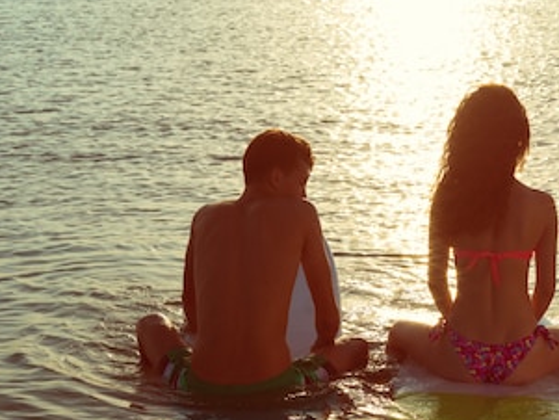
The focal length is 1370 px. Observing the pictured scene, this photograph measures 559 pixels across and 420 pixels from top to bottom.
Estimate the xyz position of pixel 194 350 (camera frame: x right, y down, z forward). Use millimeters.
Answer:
(-541, 889, 8626)

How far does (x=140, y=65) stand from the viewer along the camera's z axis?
37.8 m

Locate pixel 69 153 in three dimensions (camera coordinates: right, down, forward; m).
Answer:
(-3.20, -0.87, 20.74)

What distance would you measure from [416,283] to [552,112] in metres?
16.1

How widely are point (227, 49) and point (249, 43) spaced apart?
3900 mm

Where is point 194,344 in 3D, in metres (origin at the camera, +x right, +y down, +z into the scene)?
(-0.55, 0.87, 8.78)

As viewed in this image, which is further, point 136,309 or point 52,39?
point 52,39

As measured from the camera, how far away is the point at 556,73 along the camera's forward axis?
37024 millimetres

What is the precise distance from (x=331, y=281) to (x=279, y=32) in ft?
164

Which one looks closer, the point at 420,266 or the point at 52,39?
the point at 420,266

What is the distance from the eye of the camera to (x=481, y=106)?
835 centimetres

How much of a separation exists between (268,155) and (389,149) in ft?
45.2

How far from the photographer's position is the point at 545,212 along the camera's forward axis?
8.57 m

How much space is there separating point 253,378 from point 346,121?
17.9 m

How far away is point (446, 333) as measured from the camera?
8.95 meters

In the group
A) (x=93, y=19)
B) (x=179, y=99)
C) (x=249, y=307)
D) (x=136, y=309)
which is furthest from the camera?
(x=93, y=19)

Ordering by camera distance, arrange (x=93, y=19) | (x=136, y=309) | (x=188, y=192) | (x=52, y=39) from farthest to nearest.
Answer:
(x=93, y=19), (x=52, y=39), (x=188, y=192), (x=136, y=309)

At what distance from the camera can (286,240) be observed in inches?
327

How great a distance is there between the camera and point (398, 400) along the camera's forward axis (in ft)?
28.8

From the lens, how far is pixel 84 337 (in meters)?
10.4

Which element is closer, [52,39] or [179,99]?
[179,99]

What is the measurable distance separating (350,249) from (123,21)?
48514mm

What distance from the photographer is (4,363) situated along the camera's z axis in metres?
9.67
